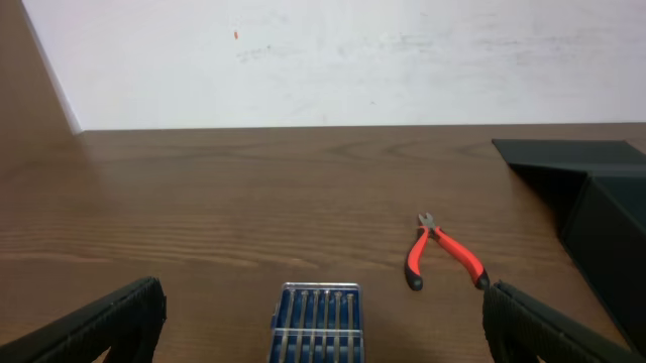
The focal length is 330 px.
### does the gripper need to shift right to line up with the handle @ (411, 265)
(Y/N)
Y.

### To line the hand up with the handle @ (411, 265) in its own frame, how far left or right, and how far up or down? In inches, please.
Move the gripper 3.1 inches right and 5.2 inches down.

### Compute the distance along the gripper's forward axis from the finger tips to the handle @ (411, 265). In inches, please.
Something like 6.7 inches.

